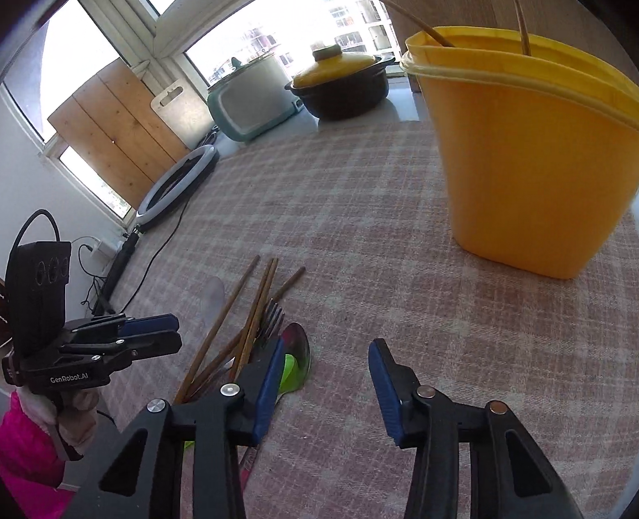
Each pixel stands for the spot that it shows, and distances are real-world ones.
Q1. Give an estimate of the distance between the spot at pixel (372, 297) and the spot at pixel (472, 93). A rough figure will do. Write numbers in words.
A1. fifteen centimetres

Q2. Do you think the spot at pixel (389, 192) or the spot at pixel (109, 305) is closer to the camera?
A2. the spot at pixel (389, 192)

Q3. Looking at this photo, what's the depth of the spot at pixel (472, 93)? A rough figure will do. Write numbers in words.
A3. seven centimetres

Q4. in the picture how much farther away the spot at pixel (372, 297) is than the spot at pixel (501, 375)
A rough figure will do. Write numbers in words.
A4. seven centimetres

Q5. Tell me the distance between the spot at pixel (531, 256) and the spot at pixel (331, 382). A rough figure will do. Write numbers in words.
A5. sixteen centimetres

